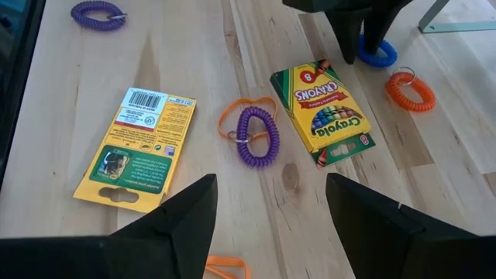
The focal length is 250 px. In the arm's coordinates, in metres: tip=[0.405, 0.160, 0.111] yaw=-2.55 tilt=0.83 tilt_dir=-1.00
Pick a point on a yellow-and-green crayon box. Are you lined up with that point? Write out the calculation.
Yellow-and-green crayon box: pixel (326, 115)
Spot straight below the gripper: (263, 222)
Offset right in the image ≈ 0.067 m
Offset up in the image ≈ 0.105 m
Image right, in the arm's axes = (cos(yaw), sin(yaw)) = (cos(-2.55), sin(-2.55)) = (-0.830, -0.558)
Image up, in the arm's axes = (-sin(yaw), cos(yaw)) = (0.558, -0.830)
Move = offset right * image right + offset up * image up = 0.067 * (-0.830, -0.558) + 0.105 * (0.558, -0.830) = (0.003, -0.125) m
New position = tip + move = (0.405, 0.160) + (0.003, -0.125) = (0.408, 0.035) m
Length of the move = sqrt(0.003^2 + (-0.125)^2) = 0.125 m
Lined up (within 0.02 m)? 0.125 >= 0.02, so no
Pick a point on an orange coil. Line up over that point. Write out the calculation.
Orange coil: pixel (401, 78)
Spot straight below the gripper: (263, 222)
Offset right in the image ≈ 0.166 m
Offset up in the image ≈ 0.162 m
Image right, in the arm's axes = (cos(yaw), sin(yaw)) = (cos(-2.55), sin(-2.55)) = (-0.830, -0.558)
Image up, in the arm's axes = (-sin(yaw), cos(yaw)) = (0.558, -0.830)
Move = offset right * image right + offset up * image up = 0.166 * (-0.830, -0.558) + 0.162 * (0.558, -0.830) = (-0.047, -0.227) m
New position = tip + move = (0.405, 0.160) + (-0.047, -0.227) = (0.358, -0.067) m
Length of the move = sqrt((-0.047)^2 + (-0.227)^2) = 0.232 m
Lined up already (within 0.02 m)? 0.232 >= 0.02, so no
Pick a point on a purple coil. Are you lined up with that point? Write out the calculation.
Purple coil: pixel (80, 15)
Spot straight below the gripper: (263, 222)
Offset right in the image ≈ -0.213 m
Offset up in the image ≈ 0.226 m
Image right, in the arm's axes = (cos(yaw), sin(yaw)) = (cos(-2.55), sin(-2.55)) = (-0.830, -0.558)
Image up, in the arm's axes = (-sin(yaw), cos(yaw)) = (0.558, -0.830)
Move = offset right * image right + offset up * image up = -0.213 * (-0.830, -0.558) + 0.226 * (0.558, -0.830) = (0.303, -0.069) m
New position = tip + move = (0.405, 0.160) + (0.303, -0.069) = (0.708, 0.091) m
Length of the move = sqrt(0.303^2 + (-0.069)^2) = 0.311 m
Lined up (within 0.02 m)? 0.311 >= 0.02, so no
